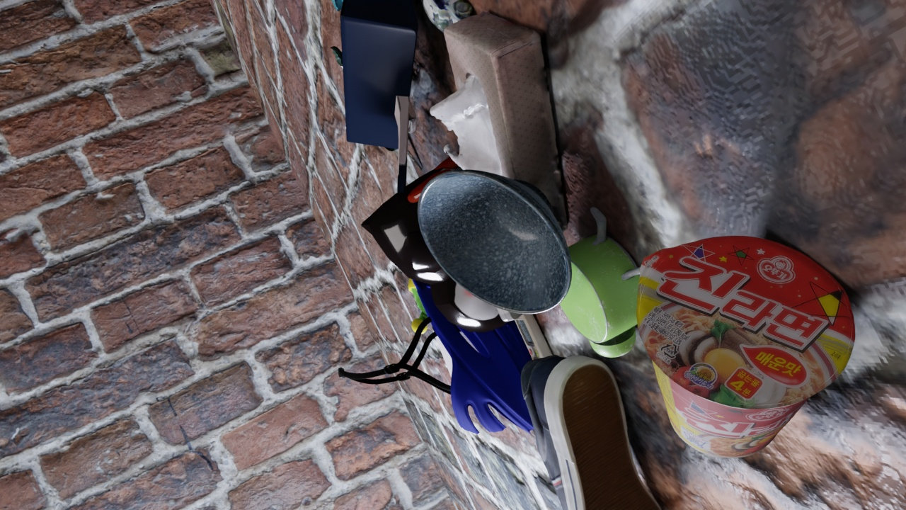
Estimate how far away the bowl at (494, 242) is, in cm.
51.4
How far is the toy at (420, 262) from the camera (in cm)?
71.5
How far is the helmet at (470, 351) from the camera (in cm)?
81.2
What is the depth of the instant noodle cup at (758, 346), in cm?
36.4
